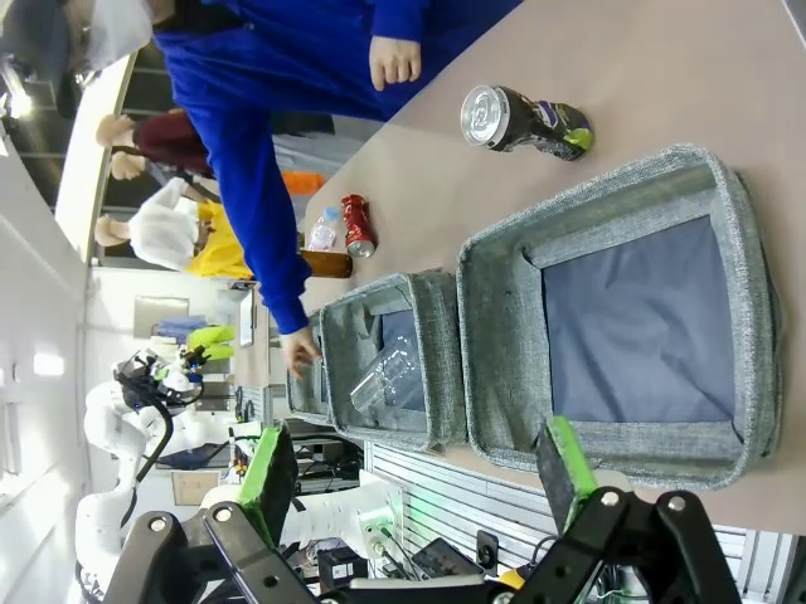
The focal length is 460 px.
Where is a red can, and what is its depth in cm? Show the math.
Pixel: (359, 227)
Edge pixels: (357, 193), (362, 257)
Span in pixels = √((362 − 357)² + (257 − 193)²) = 64 px
True span ≈ 12.8 cm
Depth = focal length × true span ÷ span in pixels = 460 × 12.8 ÷ 64 = 92.0 cm
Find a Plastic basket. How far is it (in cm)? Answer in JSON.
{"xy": [441, 354], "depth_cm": 52.9}
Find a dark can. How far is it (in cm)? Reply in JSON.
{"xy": [516, 122], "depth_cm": 35.7}
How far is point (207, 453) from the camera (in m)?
2.358
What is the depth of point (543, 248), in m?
0.451
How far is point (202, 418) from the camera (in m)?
2.396
